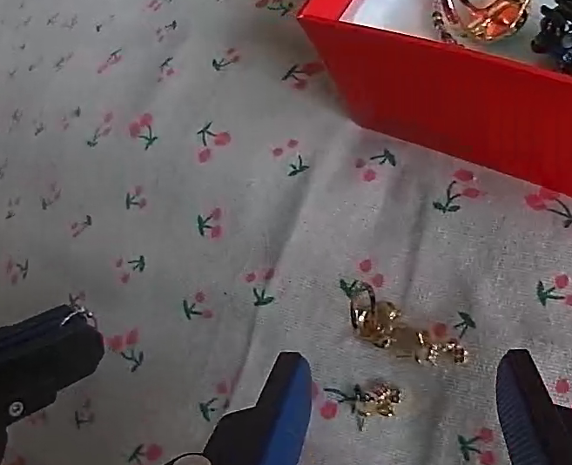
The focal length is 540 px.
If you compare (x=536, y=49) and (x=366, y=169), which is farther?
(x=366, y=169)

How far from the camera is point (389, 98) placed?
0.150 meters

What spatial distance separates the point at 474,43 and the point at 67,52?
0.235 metres

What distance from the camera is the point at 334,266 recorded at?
163 millimetres

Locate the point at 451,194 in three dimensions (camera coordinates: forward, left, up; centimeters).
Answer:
(15.6, -5.0, 1.2)

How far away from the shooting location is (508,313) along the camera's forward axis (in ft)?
0.448

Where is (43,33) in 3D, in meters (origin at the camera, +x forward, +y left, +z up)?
(0.311, 0.166, 0.126)

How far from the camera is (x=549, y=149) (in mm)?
124

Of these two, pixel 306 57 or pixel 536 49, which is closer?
pixel 536 49

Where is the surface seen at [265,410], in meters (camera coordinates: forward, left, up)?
(0.098, 0.005, -0.034)

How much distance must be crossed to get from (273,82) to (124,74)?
0.085 metres

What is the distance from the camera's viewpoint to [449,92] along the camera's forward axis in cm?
12.9

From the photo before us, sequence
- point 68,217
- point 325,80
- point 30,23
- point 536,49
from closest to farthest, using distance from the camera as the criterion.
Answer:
point 536,49
point 325,80
point 68,217
point 30,23

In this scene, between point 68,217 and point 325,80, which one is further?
point 68,217

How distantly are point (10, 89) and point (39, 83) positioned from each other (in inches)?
1.46

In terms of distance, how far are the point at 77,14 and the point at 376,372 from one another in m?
0.279

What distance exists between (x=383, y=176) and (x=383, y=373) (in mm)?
62

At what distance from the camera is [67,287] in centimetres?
20.7

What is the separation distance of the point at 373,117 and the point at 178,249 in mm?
81

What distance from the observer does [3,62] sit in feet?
1.074

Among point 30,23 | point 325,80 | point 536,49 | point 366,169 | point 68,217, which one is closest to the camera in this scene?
point 536,49

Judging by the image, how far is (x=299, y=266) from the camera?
16.7 cm

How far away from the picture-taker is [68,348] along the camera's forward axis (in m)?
0.154
